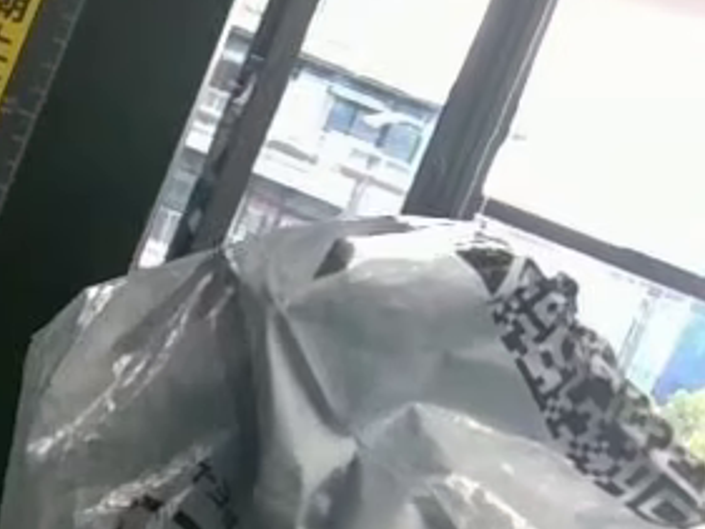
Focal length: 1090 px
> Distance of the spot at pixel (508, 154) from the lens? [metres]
~3.375 m
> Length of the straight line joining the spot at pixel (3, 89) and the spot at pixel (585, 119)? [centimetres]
~310.0 cm
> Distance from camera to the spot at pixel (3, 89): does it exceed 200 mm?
Yes
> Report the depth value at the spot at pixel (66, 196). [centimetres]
~39.1 cm
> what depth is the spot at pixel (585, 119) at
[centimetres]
~336.5 cm
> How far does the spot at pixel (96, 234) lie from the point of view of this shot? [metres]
~0.393 m
